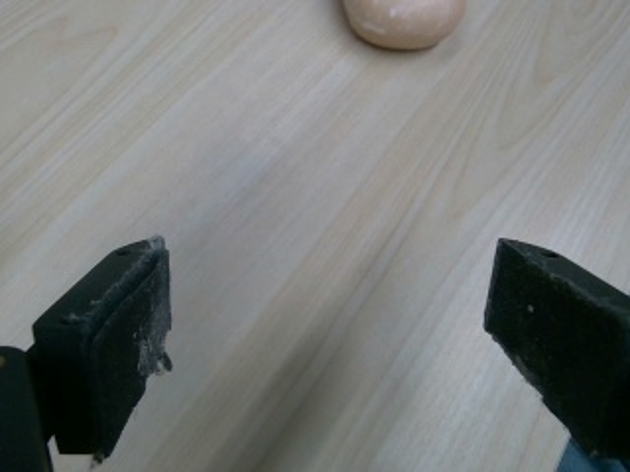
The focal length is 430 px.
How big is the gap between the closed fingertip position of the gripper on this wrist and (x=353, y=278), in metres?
0.04

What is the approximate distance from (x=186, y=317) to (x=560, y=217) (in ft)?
0.48

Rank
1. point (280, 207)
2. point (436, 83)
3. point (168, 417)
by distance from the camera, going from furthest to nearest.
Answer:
1. point (436, 83)
2. point (280, 207)
3. point (168, 417)

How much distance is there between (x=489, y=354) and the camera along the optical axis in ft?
0.48

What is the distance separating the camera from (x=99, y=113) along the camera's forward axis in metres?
0.17

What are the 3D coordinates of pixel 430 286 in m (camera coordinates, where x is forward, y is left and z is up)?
(0.155, -0.041, -0.018)

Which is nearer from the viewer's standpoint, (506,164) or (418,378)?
(418,378)

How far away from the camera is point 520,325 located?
0.09 meters

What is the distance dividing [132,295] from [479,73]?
17.9 cm

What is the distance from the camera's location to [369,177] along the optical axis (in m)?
0.17

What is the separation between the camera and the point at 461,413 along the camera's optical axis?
0.457 feet

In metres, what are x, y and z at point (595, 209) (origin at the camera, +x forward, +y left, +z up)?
(0.174, -0.110, 0.010)

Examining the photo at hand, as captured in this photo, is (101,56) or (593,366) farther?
(101,56)

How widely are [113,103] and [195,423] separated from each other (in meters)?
0.13

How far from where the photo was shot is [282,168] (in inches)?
6.53

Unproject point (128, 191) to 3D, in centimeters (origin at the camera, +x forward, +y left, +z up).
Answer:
(15.6, 7.0, 1.7)

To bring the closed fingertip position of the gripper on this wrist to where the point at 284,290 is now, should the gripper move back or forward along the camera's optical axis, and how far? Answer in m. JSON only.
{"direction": "forward", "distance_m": 0.034}

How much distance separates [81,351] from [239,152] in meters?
0.12

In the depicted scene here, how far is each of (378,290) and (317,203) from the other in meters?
0.04

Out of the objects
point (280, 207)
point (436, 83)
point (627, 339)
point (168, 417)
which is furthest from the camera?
point (436, 83)

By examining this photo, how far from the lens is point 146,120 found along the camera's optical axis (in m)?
0.17

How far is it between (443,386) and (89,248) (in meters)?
0.13

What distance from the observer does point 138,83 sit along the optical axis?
6.84 inches

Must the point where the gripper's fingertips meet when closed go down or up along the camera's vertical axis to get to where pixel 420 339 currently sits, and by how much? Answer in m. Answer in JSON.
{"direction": "down", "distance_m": 0.028}

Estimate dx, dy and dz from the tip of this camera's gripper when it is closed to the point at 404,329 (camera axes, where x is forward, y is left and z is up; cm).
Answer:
(3.4, -2.7, -2.4)

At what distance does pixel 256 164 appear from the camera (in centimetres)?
16.5

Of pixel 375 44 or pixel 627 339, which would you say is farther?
pixel 375 44
